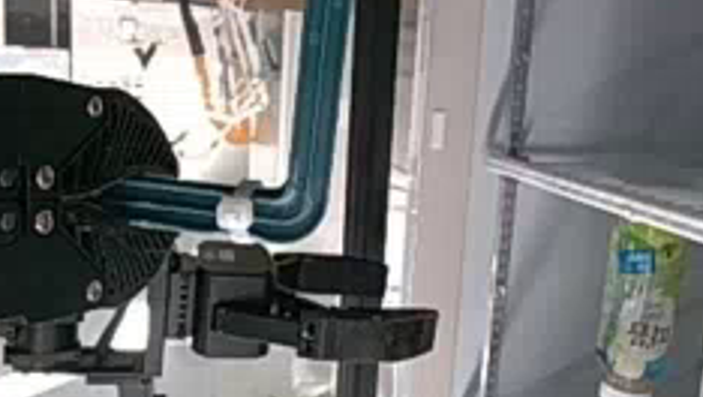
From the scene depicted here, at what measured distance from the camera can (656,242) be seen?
52.1cm

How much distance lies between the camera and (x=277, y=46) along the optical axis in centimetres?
131.9

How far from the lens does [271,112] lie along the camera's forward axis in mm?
1335

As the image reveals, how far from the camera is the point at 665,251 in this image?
20.57 inches
